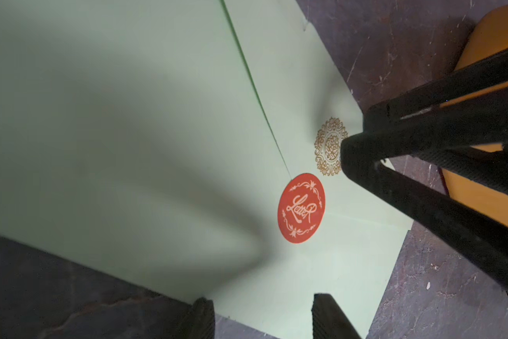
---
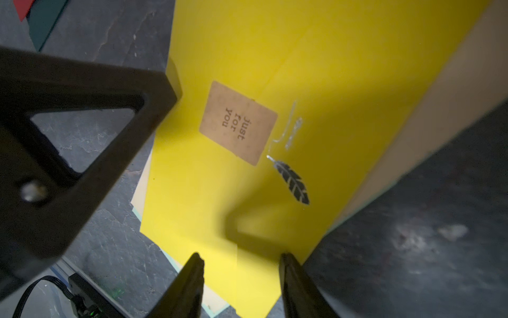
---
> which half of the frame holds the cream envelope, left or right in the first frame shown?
left
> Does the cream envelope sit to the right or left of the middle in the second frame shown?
right
